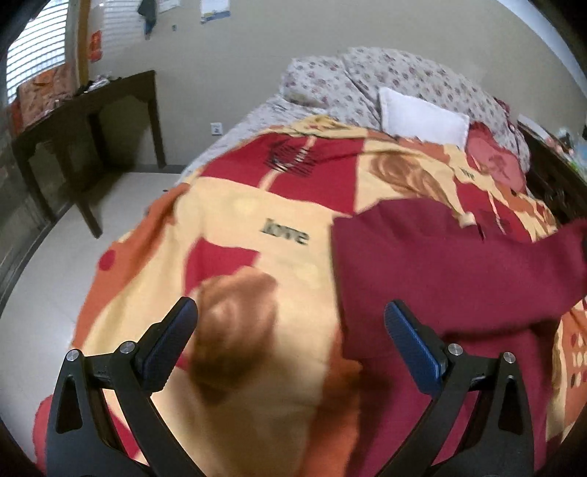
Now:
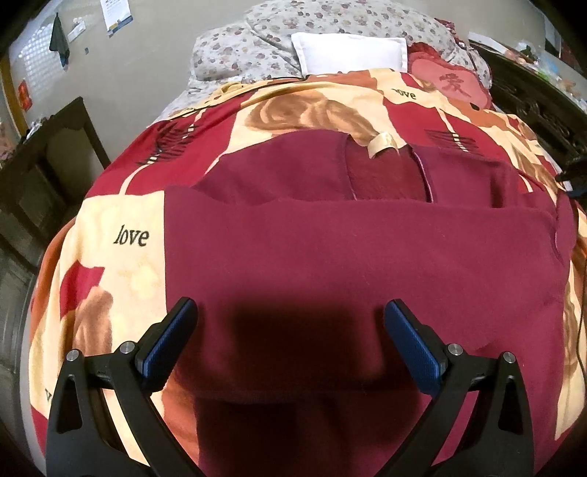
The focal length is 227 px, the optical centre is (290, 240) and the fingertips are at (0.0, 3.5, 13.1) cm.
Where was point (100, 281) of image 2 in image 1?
[255, 263]
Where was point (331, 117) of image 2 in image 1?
[425, 185]
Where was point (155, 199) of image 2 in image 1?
[312, 209]
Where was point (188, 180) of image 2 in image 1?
[336, 202]
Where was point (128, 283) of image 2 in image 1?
[292, 272]
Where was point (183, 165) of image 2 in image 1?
[320, 186]
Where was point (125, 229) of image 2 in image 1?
[276, 223]
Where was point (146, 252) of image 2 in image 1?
[309, 251]
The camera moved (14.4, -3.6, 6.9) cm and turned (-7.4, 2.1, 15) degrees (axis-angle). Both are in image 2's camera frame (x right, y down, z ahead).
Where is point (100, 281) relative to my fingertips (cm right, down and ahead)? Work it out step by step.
Match in image 1: (255, 263)
Lens distortion: too large to triangulate
Depth by eye ≈ 15.9 cm
Right of the camera ≈ -18.4 cm
Down from the camera ≈ 4.0 cm
From the fingertips = (right, down, depth) − fingertips = (-18.4, 4.0, 15.9) − (0.0, 3.5, 13.1) = (-18.4, 0.5, 2.8) cm
Is that point where the fingertips would close? no
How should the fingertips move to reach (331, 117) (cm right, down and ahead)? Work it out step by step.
Match in image 1: (425, 185)
Lens distortion: too large to triangulate
Depth by eye ≈ 28.5 cm
Right of the camera ≈ 5.7 cm
Down from the camera ≈ -17.3 cm
From the fingertips = (right, down, depth) − fingertips = (5.7, -17.3, 28.5) − (0.0, 3.5, 13.1) = (5.7, -20.8, 15.4) cm
Is that point where the fingertips would close? no
